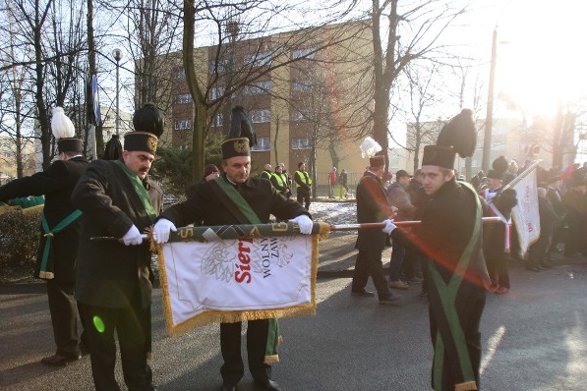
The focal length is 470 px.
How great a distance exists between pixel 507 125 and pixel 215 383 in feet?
224

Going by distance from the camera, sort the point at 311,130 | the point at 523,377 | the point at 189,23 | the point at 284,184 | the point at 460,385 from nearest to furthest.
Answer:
1. the point at 460,385
2. the point at 523,377
3. the point at 189,23
4. the point at 284,184
5. the point at 311,130

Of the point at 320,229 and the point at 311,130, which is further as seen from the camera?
the point at 311,130

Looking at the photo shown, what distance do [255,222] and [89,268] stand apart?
50.9 inches

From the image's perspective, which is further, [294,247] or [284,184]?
[284,184]

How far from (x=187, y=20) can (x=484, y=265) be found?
6.48m

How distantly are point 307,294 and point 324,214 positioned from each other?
45.4 ft

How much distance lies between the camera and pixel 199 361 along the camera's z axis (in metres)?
4.53

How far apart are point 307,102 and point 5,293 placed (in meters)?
25.9

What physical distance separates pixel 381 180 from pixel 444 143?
11.6ft

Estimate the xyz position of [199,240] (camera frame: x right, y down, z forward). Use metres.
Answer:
(-0.71, 0.33, 3.47)

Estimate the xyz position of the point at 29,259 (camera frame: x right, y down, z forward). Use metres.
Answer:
(-4.65, 1.13, 7.97)

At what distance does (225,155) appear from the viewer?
3.80 m

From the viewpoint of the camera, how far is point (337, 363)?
15.0 feet

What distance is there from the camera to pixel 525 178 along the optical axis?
21.4 feet

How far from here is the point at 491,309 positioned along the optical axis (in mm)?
6769

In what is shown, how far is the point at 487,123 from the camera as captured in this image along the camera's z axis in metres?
16.1

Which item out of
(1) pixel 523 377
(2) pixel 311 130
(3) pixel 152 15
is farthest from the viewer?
(2) pixel 311 130

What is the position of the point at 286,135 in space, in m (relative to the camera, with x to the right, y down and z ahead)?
(-0.70, -5.43, 43.50)

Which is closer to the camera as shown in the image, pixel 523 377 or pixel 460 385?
pixel 460 385

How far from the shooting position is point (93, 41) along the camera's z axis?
10.6 meters

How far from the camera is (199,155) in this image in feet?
28.6

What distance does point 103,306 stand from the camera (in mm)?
3300
